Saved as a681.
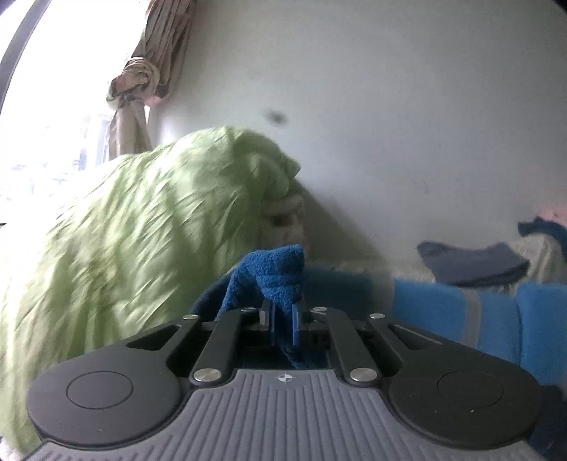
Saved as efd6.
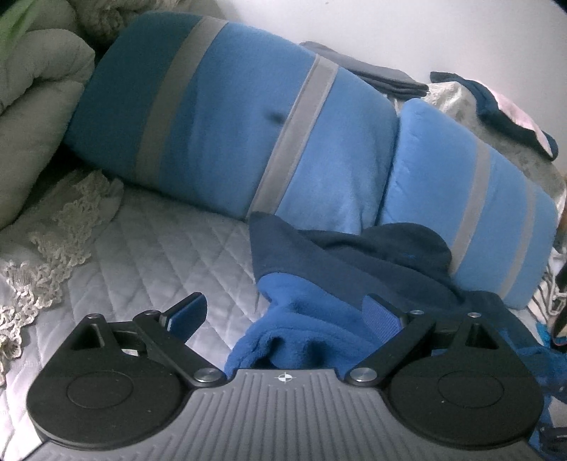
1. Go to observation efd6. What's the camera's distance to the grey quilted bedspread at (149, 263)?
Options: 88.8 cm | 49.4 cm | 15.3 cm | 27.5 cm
27.5 cm
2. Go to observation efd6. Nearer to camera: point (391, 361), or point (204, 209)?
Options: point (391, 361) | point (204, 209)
point (391, 361)
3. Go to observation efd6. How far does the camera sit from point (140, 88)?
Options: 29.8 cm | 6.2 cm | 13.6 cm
29.8 cm
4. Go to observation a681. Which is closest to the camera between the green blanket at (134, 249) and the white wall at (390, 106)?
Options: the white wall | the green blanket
the green blanket
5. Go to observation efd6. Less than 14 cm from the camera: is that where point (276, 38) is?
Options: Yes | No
No
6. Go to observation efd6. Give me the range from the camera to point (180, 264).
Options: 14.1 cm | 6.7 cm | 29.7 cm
29.7 cm
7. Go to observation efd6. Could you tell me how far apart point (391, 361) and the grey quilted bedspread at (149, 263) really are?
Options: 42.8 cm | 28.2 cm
28.2 cm
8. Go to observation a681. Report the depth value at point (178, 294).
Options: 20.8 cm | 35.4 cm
20.8 cm
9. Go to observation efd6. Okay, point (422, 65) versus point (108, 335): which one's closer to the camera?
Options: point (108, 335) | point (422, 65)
point (108, 335)
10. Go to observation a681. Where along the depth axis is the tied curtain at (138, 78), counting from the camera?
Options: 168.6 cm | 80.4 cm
80.4 cm
